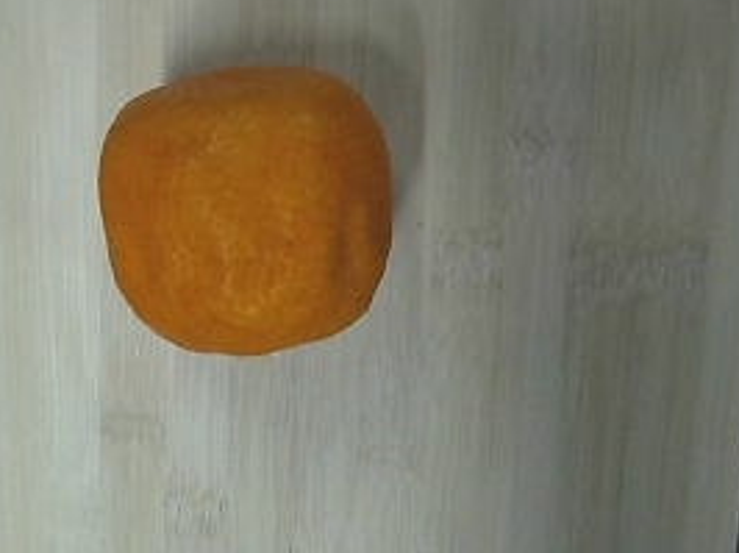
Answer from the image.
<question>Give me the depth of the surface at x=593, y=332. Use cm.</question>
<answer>approximately 38.0 centimetres</answer>
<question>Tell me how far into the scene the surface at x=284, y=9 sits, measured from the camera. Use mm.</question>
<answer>approximately 355 millimetres</answer>
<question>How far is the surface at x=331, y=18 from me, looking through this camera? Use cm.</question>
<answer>approximately 35.5 centimetres</answer>
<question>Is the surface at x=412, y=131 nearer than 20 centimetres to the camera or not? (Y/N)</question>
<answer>N</answer>
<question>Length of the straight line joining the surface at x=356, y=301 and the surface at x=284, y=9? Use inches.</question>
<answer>approximately 3.5 inches</answer>
